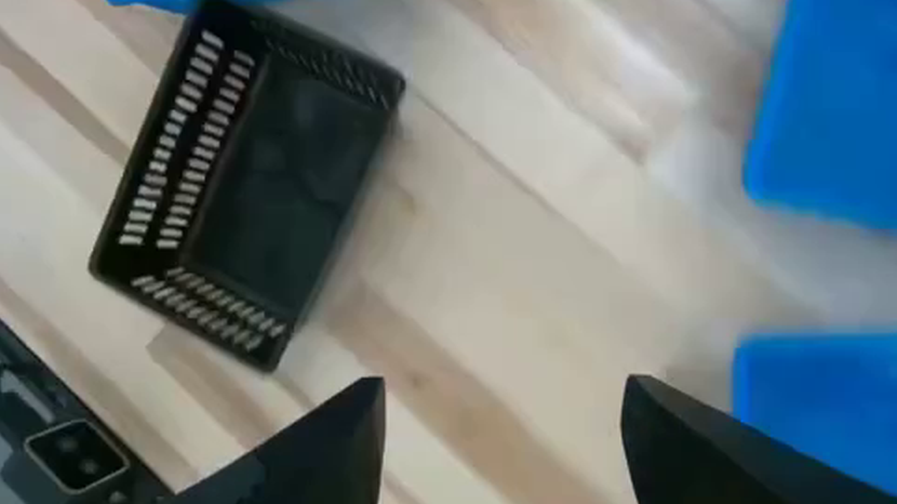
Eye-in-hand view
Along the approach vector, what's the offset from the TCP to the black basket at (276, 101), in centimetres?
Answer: Around 25.9 cm.
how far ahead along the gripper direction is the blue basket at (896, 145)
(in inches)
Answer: Around 7.5 in.
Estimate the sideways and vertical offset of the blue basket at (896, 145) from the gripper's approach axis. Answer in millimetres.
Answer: Right: 198 mm; up: 24 mm.
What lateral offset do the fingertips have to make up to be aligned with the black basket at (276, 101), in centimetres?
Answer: Left: 10.8 cm.
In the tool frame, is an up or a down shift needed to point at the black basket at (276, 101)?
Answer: Up.
